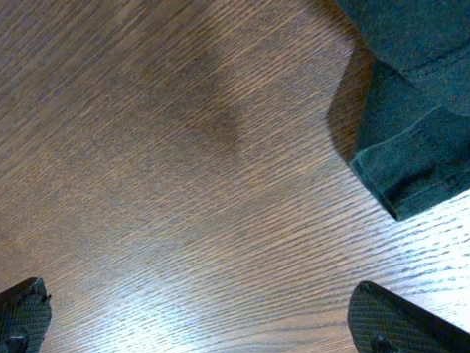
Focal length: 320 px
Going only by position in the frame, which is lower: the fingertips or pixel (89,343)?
pixel (89,343)
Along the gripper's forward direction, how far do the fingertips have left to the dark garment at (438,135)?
1.8 inches
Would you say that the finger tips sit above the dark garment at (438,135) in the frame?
no
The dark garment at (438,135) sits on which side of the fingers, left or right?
right
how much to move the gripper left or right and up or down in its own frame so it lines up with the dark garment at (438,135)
right 3.6 inches and up 1.4 inches
